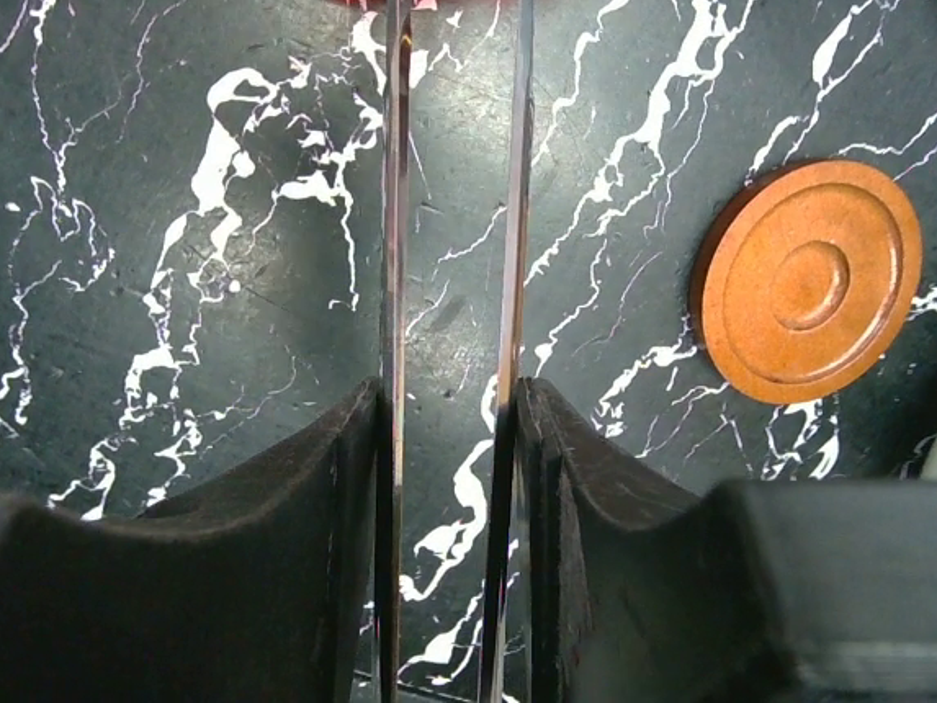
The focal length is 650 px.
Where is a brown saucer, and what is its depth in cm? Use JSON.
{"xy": [805, 278], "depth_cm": 28.2}
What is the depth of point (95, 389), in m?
0.231
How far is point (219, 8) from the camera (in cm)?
20.3
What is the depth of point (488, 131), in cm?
23.5
